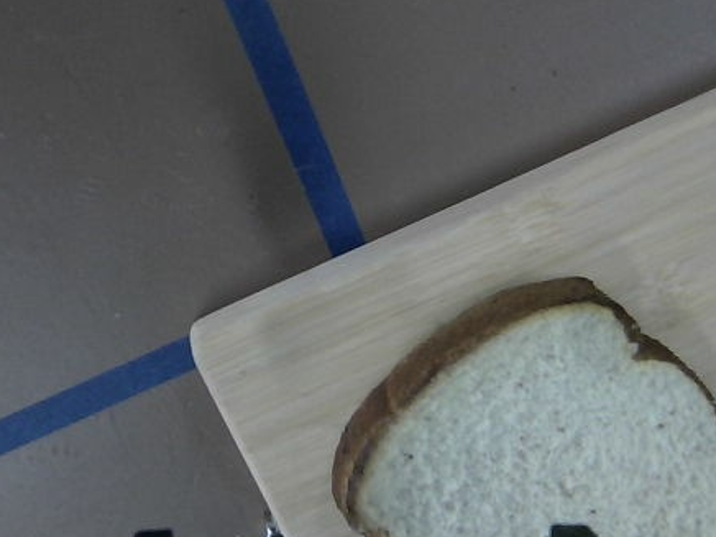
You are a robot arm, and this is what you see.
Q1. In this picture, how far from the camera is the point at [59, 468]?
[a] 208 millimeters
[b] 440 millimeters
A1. a

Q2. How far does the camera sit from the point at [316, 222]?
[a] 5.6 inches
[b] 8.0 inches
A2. b

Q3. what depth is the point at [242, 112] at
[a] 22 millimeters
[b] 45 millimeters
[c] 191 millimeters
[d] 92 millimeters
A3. c

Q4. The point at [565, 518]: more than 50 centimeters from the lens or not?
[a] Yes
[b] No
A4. b

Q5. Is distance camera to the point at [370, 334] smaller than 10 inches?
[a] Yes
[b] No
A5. a

